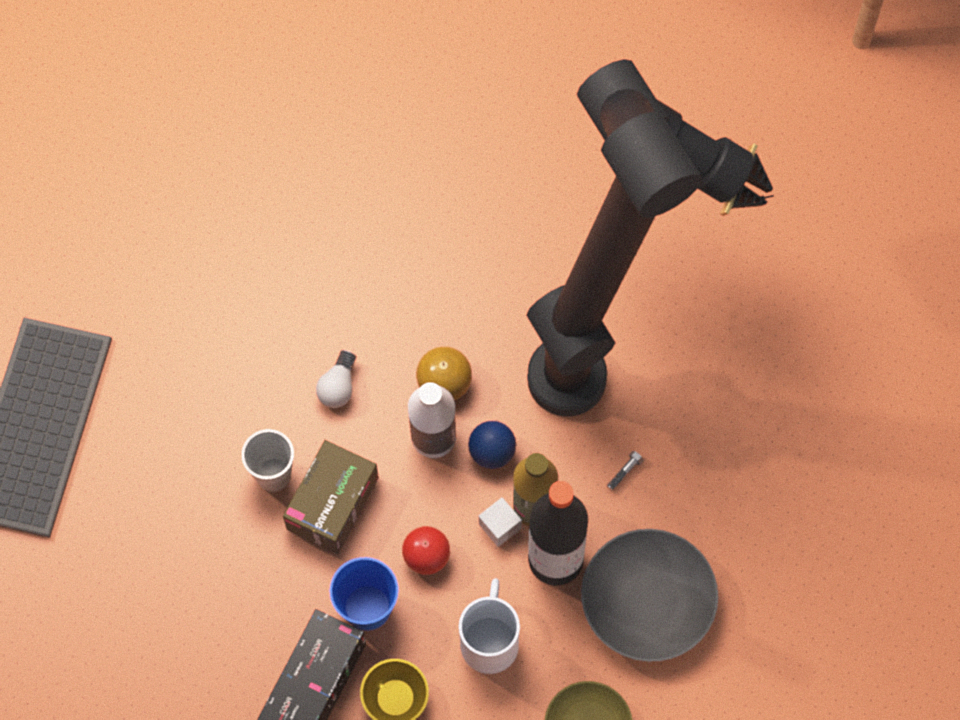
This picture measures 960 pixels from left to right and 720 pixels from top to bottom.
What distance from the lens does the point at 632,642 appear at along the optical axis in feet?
10.464

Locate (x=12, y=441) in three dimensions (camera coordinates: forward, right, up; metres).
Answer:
(3.291, -0.648, -0.113)

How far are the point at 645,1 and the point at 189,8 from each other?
68.2 cm

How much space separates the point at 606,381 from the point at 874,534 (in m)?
0.423

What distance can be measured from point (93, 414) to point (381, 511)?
430 mm

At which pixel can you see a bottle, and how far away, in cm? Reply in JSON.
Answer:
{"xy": [532, 483], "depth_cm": 311.8}

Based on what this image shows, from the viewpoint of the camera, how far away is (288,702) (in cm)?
310.3

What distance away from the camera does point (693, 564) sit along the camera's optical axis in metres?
3.216

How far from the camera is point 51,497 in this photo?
3262 millimetres

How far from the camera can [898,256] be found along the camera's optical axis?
3399mm

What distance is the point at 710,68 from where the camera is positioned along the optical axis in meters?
3.508

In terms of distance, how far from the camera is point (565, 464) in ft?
10.800

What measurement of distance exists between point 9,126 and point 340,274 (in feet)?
1.787

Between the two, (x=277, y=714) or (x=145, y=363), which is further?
(x=145, y=363)

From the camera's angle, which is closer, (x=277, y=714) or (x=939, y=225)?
(x=277, y=714)

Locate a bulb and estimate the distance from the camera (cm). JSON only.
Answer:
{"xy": [337, 381], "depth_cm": 328.4}

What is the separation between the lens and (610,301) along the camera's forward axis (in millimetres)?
3035

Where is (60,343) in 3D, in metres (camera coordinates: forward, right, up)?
(3.346, -0.591, 0.023)

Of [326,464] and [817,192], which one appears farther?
[817,192]
